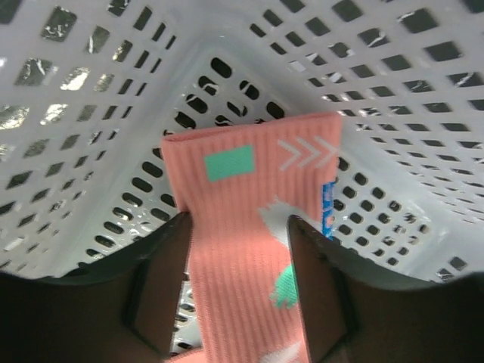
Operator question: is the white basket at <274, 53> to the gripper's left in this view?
No.
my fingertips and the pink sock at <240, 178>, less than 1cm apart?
No.
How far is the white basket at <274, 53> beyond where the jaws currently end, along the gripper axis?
3.7cm.
